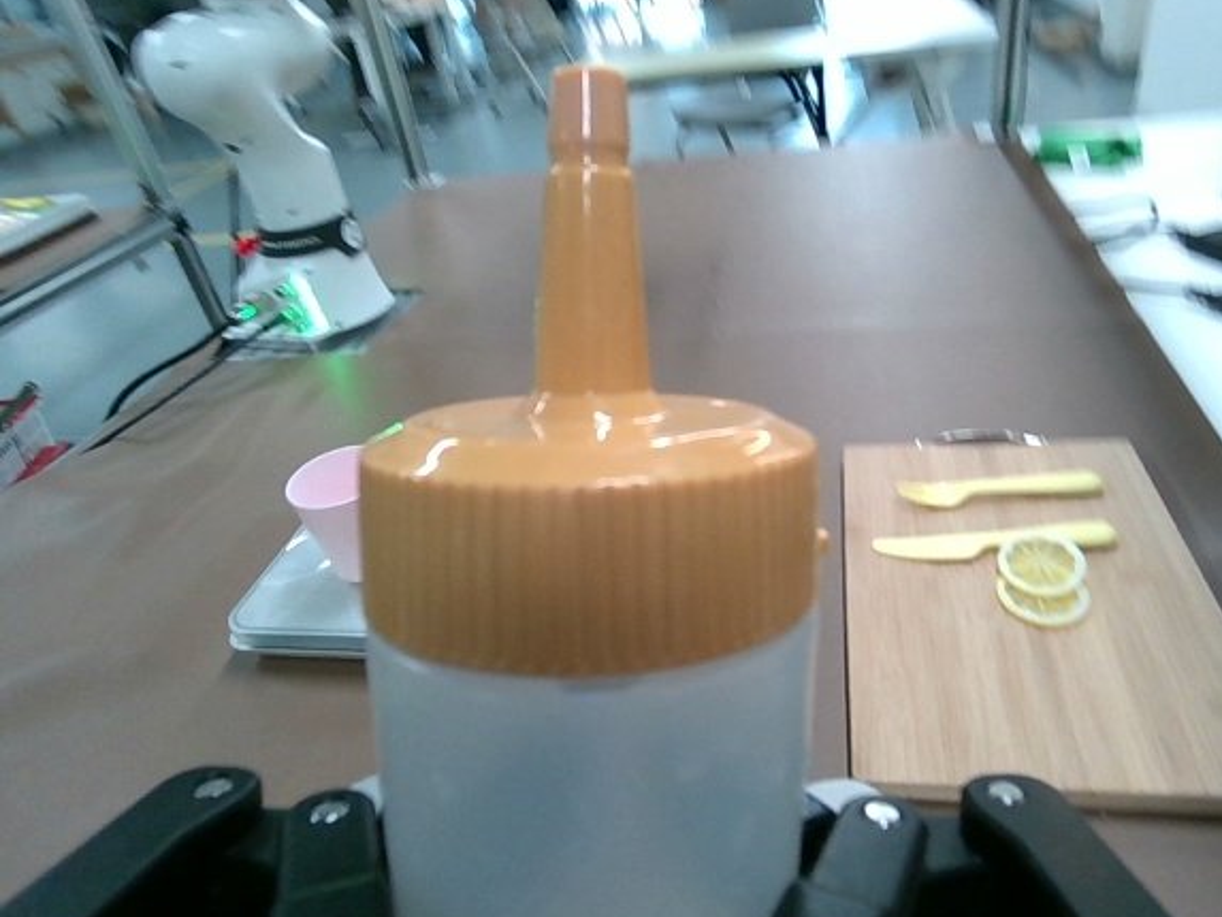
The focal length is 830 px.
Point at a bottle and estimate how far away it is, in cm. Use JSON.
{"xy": [593, 544], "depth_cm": 7.5}
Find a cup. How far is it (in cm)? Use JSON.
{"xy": [325, 487], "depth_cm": 61.6}
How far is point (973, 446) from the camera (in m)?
0.706
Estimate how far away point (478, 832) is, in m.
0.082
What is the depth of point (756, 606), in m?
0.083
